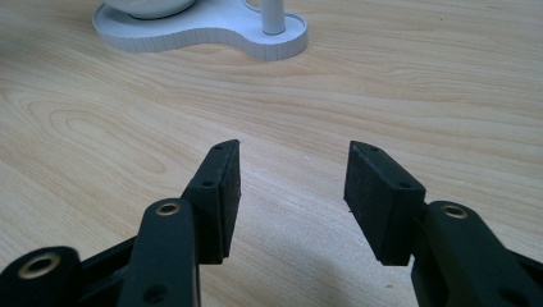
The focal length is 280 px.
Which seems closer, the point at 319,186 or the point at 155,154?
the point at 319,186

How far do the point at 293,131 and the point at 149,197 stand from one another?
0.314 feet

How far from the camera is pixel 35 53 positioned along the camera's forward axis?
0.286 m

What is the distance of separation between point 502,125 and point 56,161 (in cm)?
28.4

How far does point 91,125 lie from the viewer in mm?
203

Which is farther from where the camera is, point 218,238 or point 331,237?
point 331,237

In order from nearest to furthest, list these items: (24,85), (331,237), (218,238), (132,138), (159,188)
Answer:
(218,238), (331,237), (159,188), (132,138), (24,85)

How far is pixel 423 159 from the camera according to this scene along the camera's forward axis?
0.158 metres

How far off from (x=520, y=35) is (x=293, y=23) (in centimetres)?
18.9

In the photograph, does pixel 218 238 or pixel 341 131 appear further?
pixel 341 131

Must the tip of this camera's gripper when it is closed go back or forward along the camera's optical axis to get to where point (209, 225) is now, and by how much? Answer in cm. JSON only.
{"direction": "back", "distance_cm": 3.7}

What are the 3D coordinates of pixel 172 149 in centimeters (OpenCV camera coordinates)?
(-6.4, -0.3, 18.1)

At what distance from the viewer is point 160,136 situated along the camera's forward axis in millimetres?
189

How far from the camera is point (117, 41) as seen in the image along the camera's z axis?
269 millimetres

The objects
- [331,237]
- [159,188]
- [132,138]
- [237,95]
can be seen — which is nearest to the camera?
[331,237]

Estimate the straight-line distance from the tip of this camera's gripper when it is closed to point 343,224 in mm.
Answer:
47

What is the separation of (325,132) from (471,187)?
84 millimetres

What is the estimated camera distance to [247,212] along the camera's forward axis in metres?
0.146

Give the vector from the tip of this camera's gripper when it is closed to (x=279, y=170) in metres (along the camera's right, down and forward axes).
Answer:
(-0.004, 0.004, 0.050)

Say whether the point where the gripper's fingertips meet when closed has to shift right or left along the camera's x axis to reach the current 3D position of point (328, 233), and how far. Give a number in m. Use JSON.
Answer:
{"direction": "right", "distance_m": 0.019}

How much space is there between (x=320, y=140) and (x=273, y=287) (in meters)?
0.091

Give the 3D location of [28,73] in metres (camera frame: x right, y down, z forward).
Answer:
(-0.228, -0.075, 0.261)

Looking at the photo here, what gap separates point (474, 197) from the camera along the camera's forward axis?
0.460 feet

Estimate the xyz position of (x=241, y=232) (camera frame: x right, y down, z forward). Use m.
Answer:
(-0.015, 0.039, 0.139)

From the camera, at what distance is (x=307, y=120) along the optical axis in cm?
18.7

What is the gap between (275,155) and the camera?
0.169 m

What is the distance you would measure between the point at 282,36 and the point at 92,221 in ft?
0.631
